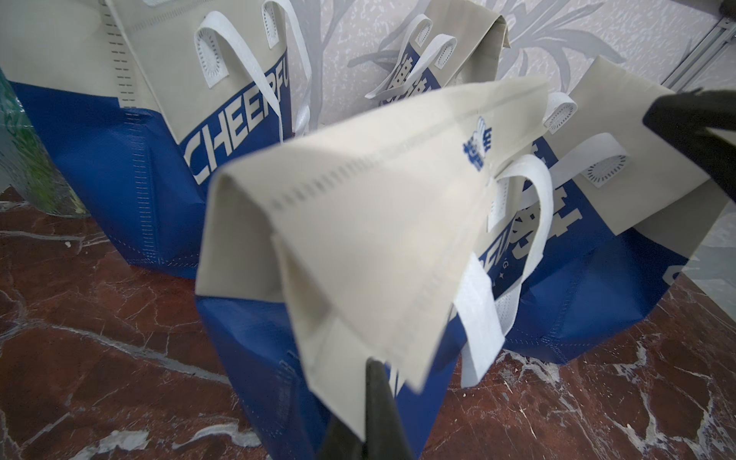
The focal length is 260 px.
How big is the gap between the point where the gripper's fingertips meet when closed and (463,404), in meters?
0.235

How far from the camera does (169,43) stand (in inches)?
5.60

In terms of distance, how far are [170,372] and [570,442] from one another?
40.1 centimetres

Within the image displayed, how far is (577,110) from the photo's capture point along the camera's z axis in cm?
25.1

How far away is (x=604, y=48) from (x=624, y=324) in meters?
0.607

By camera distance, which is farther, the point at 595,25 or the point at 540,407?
the point at 595,25

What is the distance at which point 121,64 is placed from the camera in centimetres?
15.6

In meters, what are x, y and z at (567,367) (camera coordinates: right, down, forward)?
(0.254, 0.164, 0.325)

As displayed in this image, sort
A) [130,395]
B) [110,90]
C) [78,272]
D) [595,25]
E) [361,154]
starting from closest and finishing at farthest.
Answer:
[361,154], [110,90], [130,395], [78,272], [595,25]

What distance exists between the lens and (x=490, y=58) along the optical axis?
285 millimetres

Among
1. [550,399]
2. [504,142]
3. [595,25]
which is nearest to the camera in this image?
[504,142]

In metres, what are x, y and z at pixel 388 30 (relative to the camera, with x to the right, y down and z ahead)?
(0.041, -0.343, 0.474)

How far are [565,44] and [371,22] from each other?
41.2 centimetres

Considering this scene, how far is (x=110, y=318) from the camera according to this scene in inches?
9.70

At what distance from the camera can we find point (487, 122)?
0.108 meters

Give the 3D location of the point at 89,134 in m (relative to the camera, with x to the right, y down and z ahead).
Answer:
(-0.190, -0.061, 0.176)

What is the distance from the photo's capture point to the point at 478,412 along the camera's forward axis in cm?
26.8

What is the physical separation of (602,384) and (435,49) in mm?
439

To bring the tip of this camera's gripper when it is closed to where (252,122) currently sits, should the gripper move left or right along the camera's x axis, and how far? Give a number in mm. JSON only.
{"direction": "left", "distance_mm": 101}

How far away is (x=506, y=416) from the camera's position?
272 mm

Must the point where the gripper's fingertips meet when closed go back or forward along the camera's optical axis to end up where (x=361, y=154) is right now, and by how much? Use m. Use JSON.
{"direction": "back", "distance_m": 0.035}

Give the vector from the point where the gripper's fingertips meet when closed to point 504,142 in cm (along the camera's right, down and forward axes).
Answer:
(6.8, -9.1, 3.2)

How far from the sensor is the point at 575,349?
28.2 centimetres

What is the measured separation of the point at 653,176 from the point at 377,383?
0.231 meters

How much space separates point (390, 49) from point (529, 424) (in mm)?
577

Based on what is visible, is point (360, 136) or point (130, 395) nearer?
point (360, 136)

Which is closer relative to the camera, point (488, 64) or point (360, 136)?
point (360, 136)
